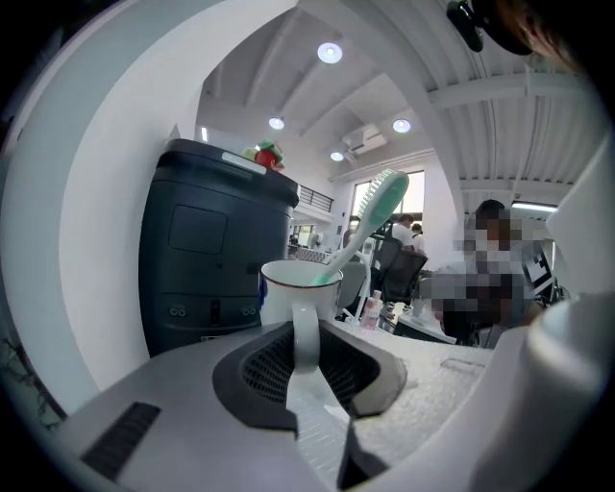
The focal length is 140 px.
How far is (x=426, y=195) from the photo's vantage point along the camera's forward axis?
3.734 metres

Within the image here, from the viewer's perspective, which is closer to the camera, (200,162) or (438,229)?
(200,162)

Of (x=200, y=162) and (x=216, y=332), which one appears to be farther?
(x=216, y=332)

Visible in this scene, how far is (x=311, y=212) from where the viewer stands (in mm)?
6579

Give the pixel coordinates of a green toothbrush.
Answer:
[370, 216]

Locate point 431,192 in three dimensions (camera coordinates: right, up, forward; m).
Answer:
(3.931, 1.698, 3.575)

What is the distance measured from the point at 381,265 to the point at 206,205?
50.35 inches

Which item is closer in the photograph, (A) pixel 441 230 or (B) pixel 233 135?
(A) pixel 441 230

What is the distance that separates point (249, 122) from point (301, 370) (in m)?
6.363

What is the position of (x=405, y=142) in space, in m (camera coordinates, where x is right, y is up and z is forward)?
(3.434, 3.643, 3.858)

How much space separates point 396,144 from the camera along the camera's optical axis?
13.531 ft

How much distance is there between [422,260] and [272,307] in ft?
6.158

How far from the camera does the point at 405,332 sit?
791 mm

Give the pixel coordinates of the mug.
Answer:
[287, 285]

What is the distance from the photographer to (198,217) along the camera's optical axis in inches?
13.80

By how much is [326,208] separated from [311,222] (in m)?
1.004

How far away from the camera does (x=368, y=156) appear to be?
16.751 ft

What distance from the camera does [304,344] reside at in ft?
0.290

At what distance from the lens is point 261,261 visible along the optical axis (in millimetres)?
488
